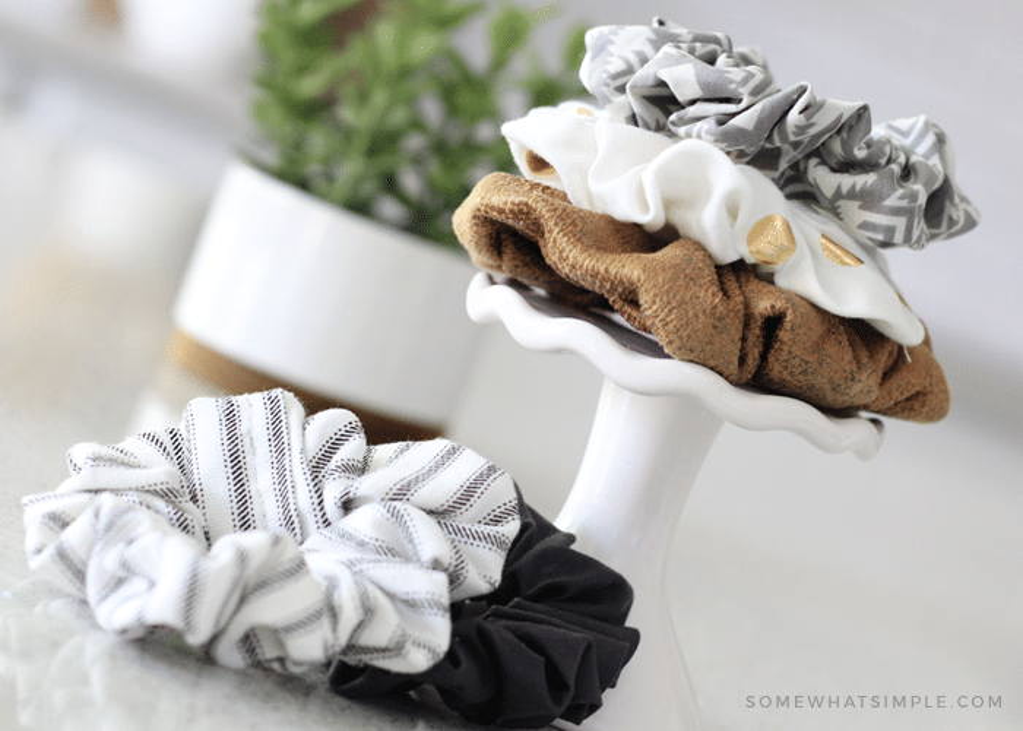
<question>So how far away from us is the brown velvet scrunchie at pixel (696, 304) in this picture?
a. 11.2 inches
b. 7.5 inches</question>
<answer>a</answer>
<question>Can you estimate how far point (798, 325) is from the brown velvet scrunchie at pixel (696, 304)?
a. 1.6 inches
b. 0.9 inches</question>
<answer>b</answer>
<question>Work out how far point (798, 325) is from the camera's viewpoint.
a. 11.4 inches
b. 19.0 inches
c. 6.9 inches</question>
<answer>a</answer>
